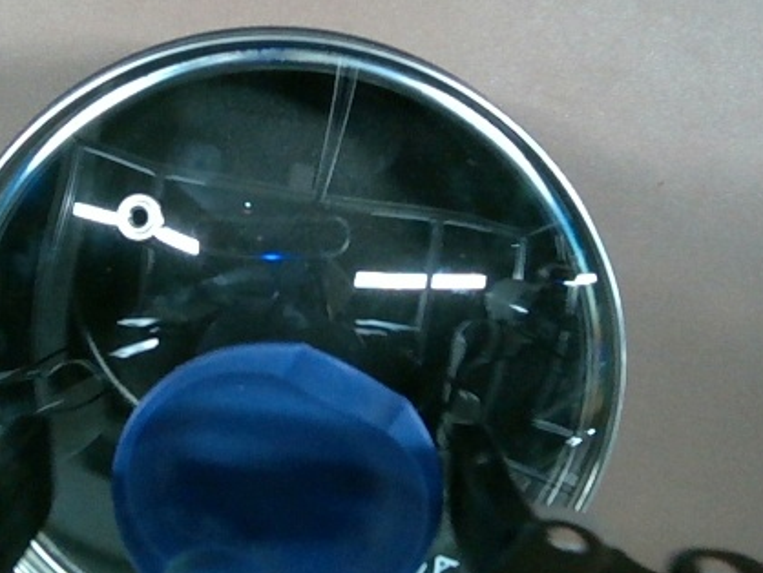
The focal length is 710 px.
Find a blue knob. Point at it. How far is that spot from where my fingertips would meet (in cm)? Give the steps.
Where the fingertips would meet: at (251, 465), depth: about 16.4 cm
Blue knob: at (276, 471), depth: about 13.1 cm
Ahead = object depth - fingertip depth = 13.1 - 16.4 = -3.3 cm
Right of the fingertips: about 0.7 cm
Down from the fingertips: about -1.2 cm
Distance = sqrt(ahead^2 + right^2 + down^2) = sqrt((-3.3)^2 + 0.7^2 + (-1.2)^2) = 3.6 cm
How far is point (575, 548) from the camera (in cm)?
10.4
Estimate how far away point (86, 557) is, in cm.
19.0
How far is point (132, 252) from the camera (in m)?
0.193
